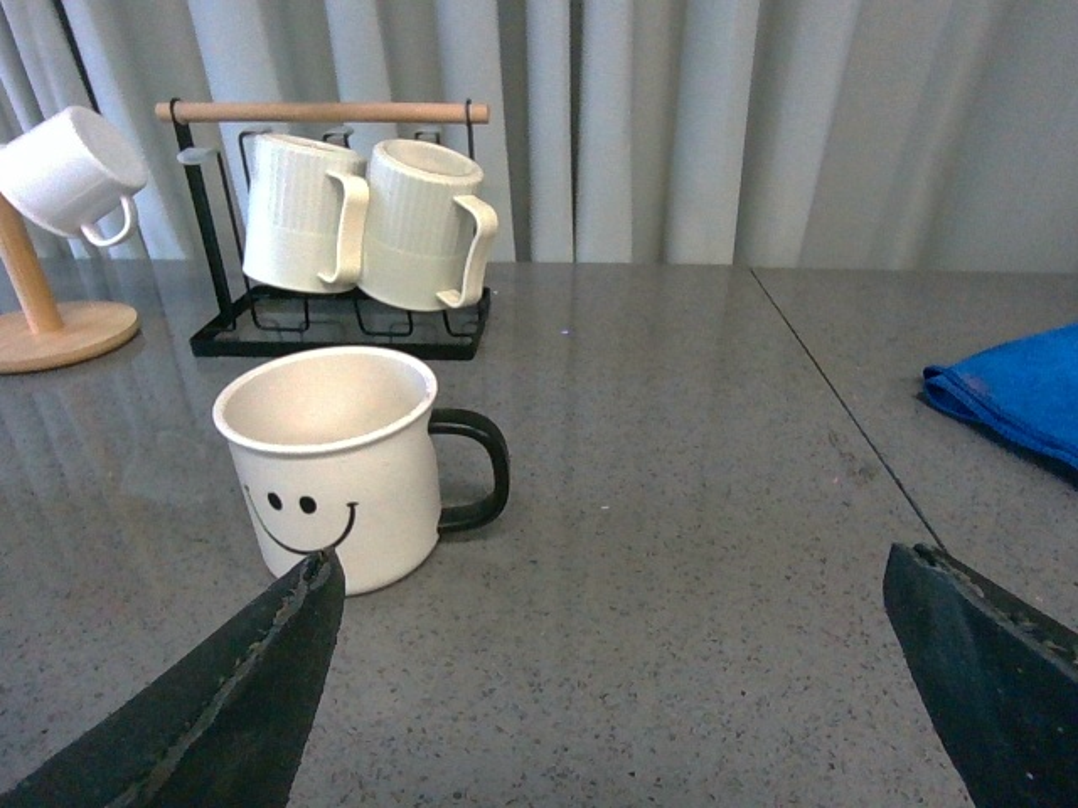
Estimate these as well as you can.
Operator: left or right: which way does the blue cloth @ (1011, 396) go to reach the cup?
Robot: Left
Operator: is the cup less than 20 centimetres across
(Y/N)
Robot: Y
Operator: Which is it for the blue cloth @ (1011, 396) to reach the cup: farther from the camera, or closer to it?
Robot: Closer
